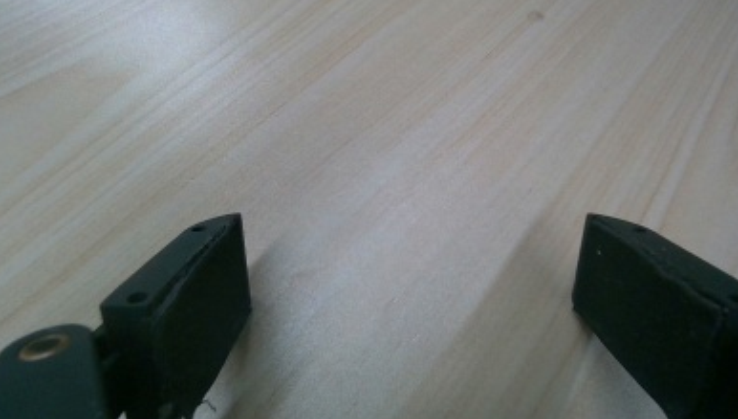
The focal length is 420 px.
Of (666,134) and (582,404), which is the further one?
(666,134)

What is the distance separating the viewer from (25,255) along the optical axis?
11.2cm

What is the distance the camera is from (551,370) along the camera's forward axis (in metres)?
0.094

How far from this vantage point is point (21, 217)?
118mm

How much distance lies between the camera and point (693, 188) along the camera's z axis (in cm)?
11.7

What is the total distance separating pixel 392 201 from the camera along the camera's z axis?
4.63 inches

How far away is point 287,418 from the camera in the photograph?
91 millimetres

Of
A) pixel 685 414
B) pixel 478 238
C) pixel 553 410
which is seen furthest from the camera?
pixel 478 238

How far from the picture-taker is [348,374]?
0.311 feet

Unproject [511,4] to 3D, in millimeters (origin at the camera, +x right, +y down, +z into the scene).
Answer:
(54, -78, 158)

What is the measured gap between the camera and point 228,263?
83mm

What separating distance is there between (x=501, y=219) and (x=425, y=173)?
2.5 cm

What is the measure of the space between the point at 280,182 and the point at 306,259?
0.026 meters

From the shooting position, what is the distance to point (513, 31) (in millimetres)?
151

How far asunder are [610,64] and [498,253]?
0.282ft

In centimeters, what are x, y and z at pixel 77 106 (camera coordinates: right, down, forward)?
(-9.6, -3.4, 13.6)

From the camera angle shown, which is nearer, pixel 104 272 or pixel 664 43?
pixel 104 272

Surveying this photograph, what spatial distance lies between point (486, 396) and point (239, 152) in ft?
0.312

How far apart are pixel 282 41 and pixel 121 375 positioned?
0.404 ft

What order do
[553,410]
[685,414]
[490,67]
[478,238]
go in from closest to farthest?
[685,414]
[553,410]
[478,238]
[490,67]

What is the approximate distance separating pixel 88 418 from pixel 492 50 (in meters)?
0.148

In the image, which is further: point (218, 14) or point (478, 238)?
point (218, 14)

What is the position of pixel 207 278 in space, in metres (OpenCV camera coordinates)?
(-0.029, 0.012, 0.075)
